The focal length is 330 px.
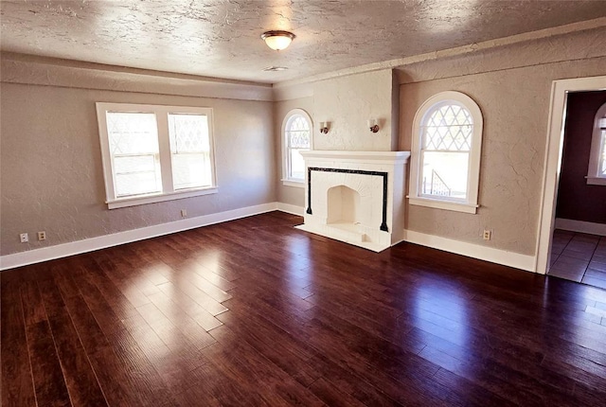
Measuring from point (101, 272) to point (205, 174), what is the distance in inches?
99.1

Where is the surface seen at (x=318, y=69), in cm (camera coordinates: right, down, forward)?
(23, -200, 494)

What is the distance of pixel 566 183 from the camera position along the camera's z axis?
5270mm

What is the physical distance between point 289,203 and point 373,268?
3238 mm

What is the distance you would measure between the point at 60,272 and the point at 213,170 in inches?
110

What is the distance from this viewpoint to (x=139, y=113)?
16.5 ft

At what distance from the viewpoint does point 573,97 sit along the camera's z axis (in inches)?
197

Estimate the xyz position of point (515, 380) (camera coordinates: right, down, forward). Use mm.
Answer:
(1373, 1140, 2137)

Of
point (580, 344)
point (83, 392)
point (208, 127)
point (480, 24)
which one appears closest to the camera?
point (83, 392)

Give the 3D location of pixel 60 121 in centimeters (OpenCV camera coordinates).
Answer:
(-319, -108, 434)

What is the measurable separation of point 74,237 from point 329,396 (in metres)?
4.29

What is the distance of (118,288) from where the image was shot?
3.55 m

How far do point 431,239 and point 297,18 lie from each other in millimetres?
3354

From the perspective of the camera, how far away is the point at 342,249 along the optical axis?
4.65m

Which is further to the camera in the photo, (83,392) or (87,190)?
(87,190)

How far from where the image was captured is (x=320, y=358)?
2377mm

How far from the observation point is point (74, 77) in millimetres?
4285

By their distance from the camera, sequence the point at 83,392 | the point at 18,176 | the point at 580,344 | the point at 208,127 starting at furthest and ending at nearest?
the point at 208,127 > the point at 18,176 > the point at 580,344 > the point at 83,392

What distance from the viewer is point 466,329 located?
8.82ft

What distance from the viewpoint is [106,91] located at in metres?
4.66

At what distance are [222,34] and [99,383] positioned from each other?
3024mm

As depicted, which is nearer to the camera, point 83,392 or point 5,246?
point 83,392
